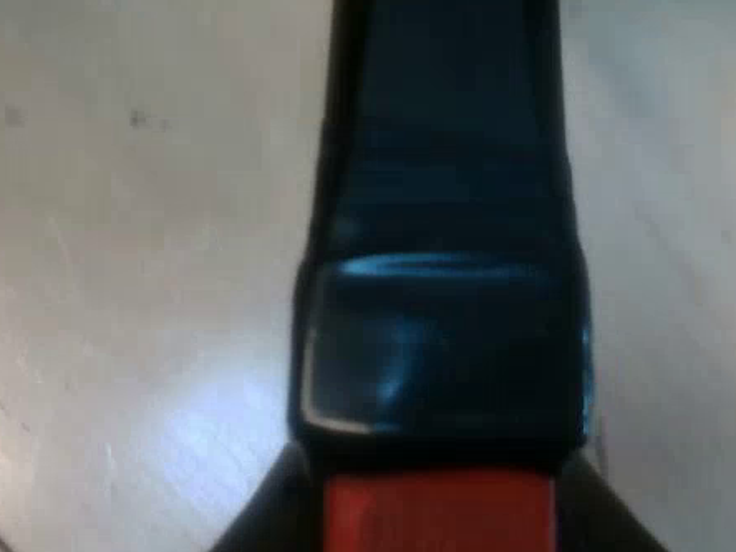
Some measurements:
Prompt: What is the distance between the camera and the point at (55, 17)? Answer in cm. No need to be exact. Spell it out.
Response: Twenty-four centimetres.

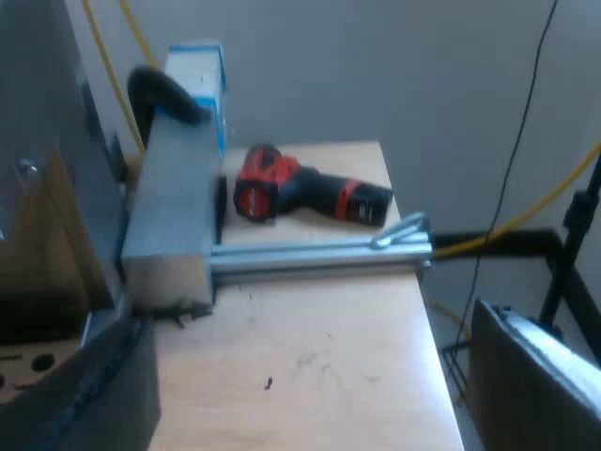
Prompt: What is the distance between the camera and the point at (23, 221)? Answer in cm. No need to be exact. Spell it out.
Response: Forty-eight centimetres.

